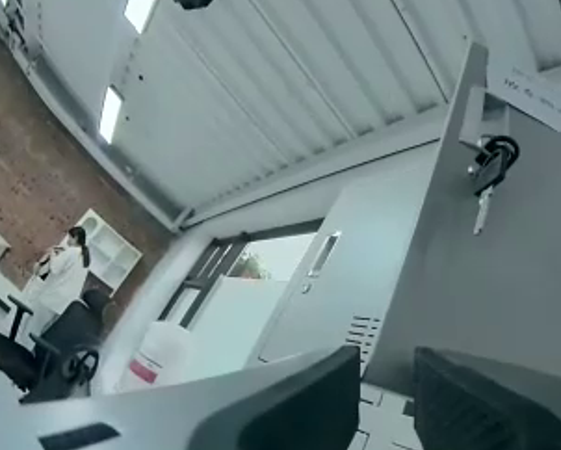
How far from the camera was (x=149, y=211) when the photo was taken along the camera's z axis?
14.899ft

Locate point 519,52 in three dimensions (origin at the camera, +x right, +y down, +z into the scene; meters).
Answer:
(1.071, -0.852, 0.865)

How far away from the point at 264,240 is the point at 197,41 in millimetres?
1943

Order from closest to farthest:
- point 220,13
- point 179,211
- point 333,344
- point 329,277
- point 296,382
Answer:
1. point 296,382
2. point 333,344
3. point 329,277
4. point 220,13
5. point 179,211

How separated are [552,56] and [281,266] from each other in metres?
2.375

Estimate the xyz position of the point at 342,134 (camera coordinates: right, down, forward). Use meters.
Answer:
(0.422, -0.651, 1.934)

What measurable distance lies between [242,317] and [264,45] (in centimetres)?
197.2

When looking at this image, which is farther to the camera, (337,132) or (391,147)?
(337,132)

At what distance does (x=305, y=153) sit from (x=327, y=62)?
0.849 m

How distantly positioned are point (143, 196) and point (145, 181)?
0.781ft

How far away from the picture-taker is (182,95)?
101.78 inches

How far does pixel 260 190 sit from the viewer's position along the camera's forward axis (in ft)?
9.051

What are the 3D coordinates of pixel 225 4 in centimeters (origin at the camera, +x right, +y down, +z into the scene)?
(-45.1, -138.2, 160.4)

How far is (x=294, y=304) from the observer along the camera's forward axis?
0.503 metres

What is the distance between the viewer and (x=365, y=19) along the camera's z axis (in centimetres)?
122.4

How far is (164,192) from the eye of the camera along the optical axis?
467.5 cm

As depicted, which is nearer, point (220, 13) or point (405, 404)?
point (405, 404)

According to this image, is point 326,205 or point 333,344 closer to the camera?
point 333,344

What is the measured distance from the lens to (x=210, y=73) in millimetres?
2170

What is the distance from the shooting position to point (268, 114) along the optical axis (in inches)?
85.75

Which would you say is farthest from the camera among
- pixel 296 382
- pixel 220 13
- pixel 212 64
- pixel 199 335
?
pixel 199 335

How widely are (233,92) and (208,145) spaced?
2.951 feet

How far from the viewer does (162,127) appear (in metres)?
3.218
